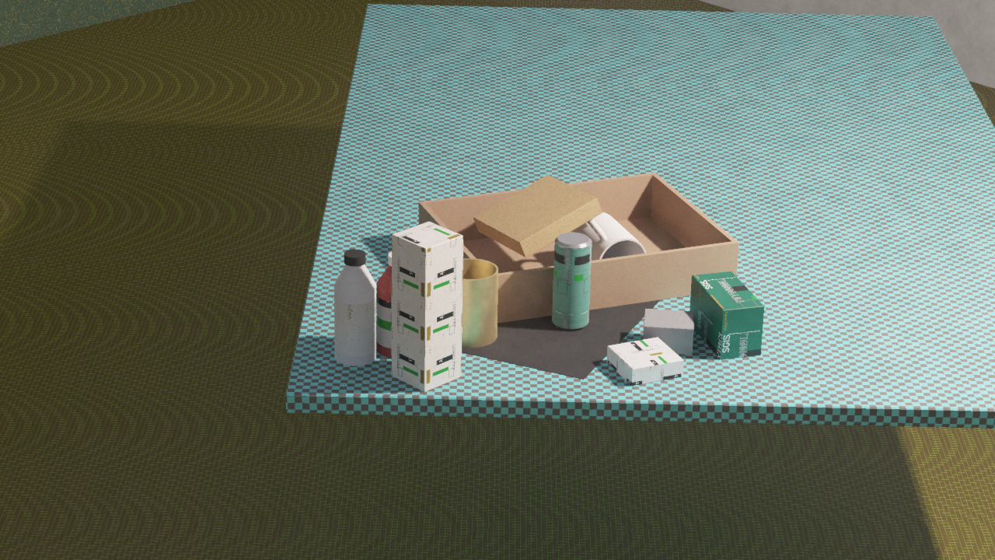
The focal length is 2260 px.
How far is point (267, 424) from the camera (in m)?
4.39
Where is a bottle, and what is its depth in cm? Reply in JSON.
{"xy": [355, 312], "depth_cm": 310.1}
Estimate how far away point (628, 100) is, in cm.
415.8
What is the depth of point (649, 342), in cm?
316.0
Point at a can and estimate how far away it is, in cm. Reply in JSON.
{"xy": [571, 281], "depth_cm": 321.4}
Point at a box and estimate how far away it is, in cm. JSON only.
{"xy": [671, 328], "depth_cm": 317.2}
